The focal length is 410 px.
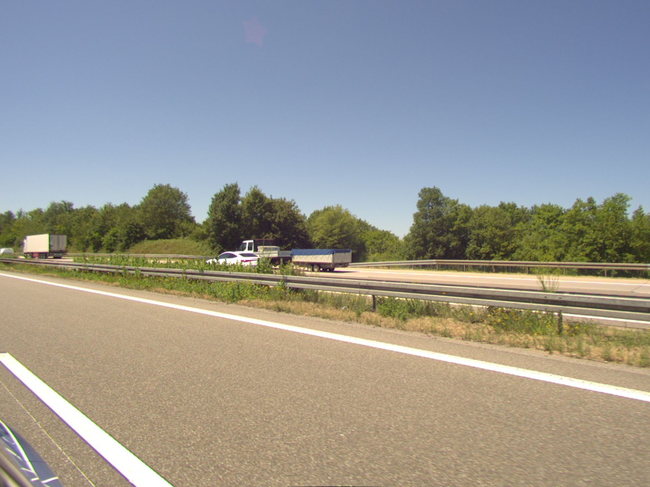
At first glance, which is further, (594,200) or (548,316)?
(594,200)

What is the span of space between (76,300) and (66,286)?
5893 millimetres

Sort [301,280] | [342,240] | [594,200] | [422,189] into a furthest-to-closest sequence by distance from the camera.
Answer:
[342,240] > [422,189] > [594,200] > [301,280]

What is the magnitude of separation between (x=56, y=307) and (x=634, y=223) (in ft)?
203

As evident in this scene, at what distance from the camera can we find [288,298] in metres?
10.8

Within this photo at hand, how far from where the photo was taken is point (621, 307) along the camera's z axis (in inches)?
233

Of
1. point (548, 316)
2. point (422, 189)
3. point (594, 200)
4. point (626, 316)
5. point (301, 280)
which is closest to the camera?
point (626, 316)

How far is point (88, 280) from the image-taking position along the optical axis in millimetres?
19256

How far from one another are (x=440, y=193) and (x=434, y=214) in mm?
6340

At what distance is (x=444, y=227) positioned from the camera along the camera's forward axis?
201 feet

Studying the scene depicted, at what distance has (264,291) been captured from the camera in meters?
11.4

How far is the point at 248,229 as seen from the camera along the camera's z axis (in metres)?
65.8

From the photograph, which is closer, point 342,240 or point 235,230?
point 235,230

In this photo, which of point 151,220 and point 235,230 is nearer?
point 235,230

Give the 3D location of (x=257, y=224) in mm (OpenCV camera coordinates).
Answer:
(-10704, -2963, 65028)

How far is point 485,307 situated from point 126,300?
9.68 meters

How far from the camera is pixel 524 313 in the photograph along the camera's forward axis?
22.7ft

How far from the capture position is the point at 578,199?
56.4m

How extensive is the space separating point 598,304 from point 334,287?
5.50m

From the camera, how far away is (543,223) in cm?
6007

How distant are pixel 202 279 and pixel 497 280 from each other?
13.7 meters

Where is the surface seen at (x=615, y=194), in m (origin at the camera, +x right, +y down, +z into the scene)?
(38.65, -6.36, 52.54)

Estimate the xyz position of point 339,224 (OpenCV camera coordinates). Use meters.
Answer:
(2.38, -3.14, 68.51)
